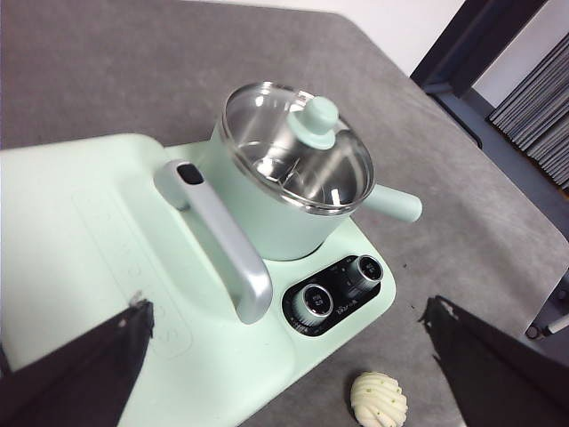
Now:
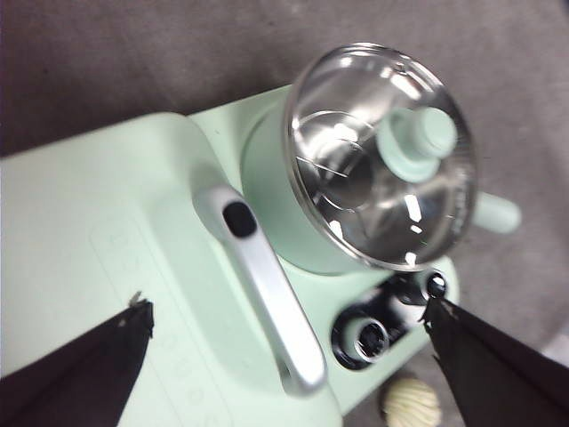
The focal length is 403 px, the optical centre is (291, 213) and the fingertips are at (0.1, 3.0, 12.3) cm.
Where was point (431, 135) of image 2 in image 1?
[321, 110]
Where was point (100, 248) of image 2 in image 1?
[80, 206]
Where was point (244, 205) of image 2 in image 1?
[194, 167]
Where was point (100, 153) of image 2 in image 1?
[84, 153]
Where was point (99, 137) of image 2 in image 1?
[82, 143]
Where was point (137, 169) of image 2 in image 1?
[111, 162]
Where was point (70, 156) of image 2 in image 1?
[61, 153]
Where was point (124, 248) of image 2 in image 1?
[99, 207]
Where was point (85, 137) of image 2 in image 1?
[72, 142]
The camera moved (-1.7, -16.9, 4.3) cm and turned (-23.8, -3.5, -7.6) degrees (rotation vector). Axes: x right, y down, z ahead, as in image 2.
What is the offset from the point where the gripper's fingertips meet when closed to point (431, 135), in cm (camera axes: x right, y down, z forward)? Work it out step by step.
Same point in image 1: (321, 110)
Lens distortion: small
With the camera's turn undone = (321, 110) rotated by (23.8, 3.5, 7.6) degrees = (386, -96)
Parallax in y = -96 - 135 = -231 px
Pixels from centre = -96 - 213 = -309 px
Depth = (focal length × move down - pixels from centre × move ahead) / parallax = (403 × (-16.9) - (-309) × 4.3) / (-231) = (-6810.7 - (-1328.7)) / (-231) = -5482 / (-231) = 23.7 cm
Right of the camera = (x - centre x) × depth / focal length = (431 - 291) × 23.7 / 403 = 8.2 cm
Down from the camera = (y - centre y) × depth / focal length = (135 - 213) × 23.7 / 403 = -4.6 cm
Offset = (right, down, depth) - fingertips = (8.2, -4.6, 23.7) - (0.1, 3.0, 12.3) = (8.1, -7.6, 11.4) cm
If I closed now, would that point be between the fingertips? no
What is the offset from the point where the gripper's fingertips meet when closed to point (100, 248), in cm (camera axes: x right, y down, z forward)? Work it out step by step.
Same point in image 1: (80, 206)
Lens distortion: small
With the camera's turn undone = (80, 206) rotated by (23.8, 3.5, 7.6) degrees = (103, 0)
Parallax in y = 0 - 248 = -248 px
Pixels from centre = 0 - 213 = -213 px
Depth = (focal length × move down - pixels from centre × move ahead) / parallax = (403 × (-16.9) - (-213) × 4.3) / (-248) = (-6810.7 - (-915.9)) / (-248) = -5894.8 / (-248) = 23.8 cm
Right of the camera = (x - centre x) × depth / focal length = (100 - 291) × 23.8 / 403 = -11.3 cm
Down from the camera = (y - centre y) × depth / focal length = (248 - 213) × 23.8 / 403 = 2.1 cm
Offset = (right, down, depth) - fingertips = (-11.3, 2.1, 23.8) - (0.1, 3.0, 12.3) = (-11.4, -0.9, 11.5) cm
If I closed now, would that point be between the fingertips? no
